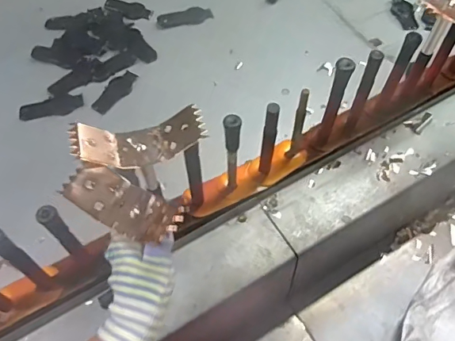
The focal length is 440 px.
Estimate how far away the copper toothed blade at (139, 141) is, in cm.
42.0
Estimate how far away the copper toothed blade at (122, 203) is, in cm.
38.2
